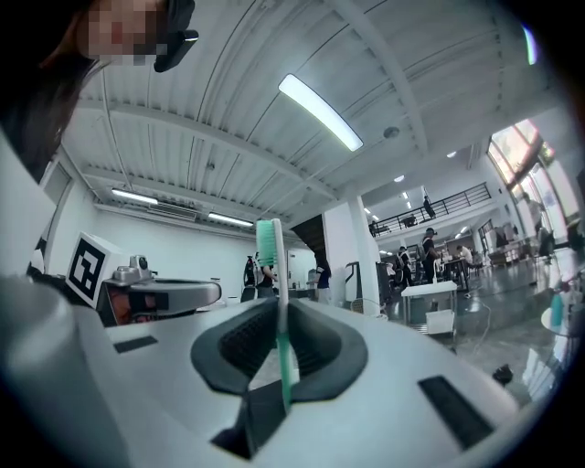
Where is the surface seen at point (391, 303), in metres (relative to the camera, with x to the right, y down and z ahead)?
(2.410, 1.637, 2.564)

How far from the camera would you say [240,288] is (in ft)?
13.474

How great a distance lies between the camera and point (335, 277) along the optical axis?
8.930 feet

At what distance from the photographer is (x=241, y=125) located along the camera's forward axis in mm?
1409

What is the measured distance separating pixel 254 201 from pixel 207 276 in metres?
2.587

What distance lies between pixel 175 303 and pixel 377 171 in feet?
9.449

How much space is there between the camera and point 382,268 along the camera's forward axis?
267.6cm

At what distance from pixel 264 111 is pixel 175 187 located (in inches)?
92.10

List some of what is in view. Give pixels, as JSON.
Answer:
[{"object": "toothbrush", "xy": [280, 311]}]

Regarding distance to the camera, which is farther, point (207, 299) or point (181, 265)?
point (181, 265)

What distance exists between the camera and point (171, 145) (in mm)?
1469

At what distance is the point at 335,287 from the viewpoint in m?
2.657

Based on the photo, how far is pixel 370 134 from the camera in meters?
1.494

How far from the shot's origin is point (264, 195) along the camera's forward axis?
2.892 metres

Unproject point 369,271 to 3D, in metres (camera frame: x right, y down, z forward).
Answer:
(1.299, 0.596, 1.968)

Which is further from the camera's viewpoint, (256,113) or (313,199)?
(313,199)

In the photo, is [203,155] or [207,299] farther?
[203,155]

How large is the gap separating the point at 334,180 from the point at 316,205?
2.441 ft
